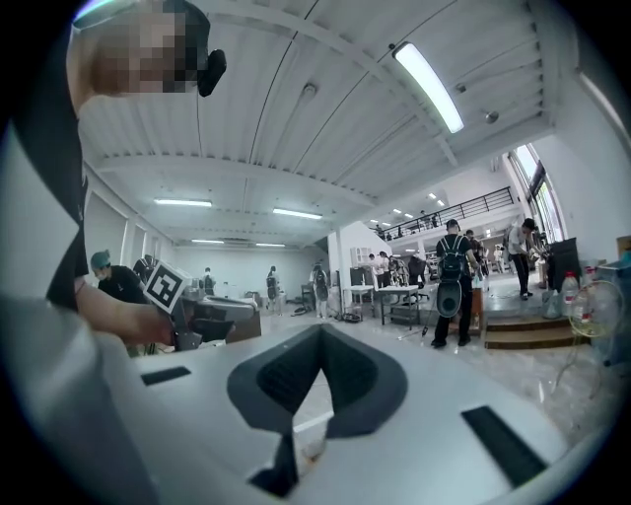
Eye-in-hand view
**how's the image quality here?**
fisheye view with dark corners, a bit soft

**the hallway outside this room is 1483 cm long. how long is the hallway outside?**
1483 cm

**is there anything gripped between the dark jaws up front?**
it's hard to tell, but there's a small pale shape visible in the gap between the jaws.

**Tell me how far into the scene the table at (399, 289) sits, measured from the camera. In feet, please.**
8.5 feet.

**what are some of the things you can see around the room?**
people, tables, backpack, ceiling lights, balcony railing, bottles, wooden steps

